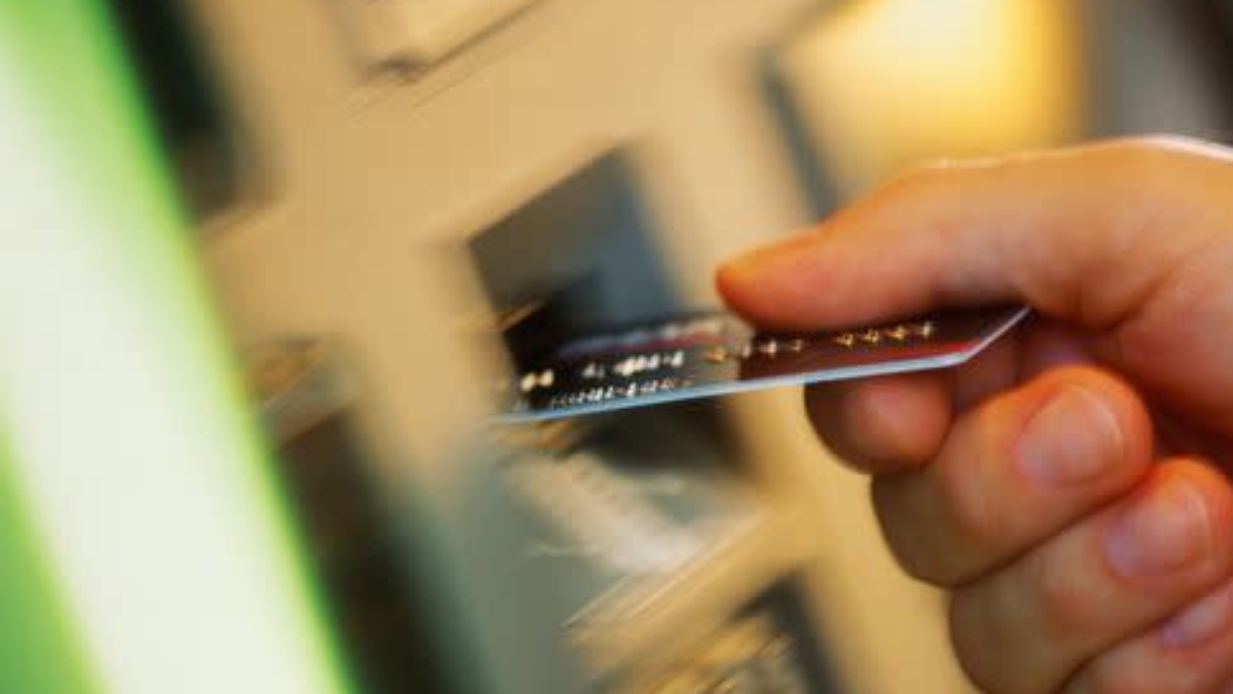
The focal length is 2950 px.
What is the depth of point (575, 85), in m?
0.487
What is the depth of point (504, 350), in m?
0.477
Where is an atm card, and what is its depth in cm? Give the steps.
Position in the image: (736, 358)
Edges: (516, 383), (1022, 317)
Apparent size = √((1022 − 516)² + (383 − 317)²) = 510 px
Actual size ≈ 8.0 cm
Distance = focal length × actual size / apparent size = 2950 × 8.0 / 510 = 46.3 cm
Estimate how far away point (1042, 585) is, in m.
0.528
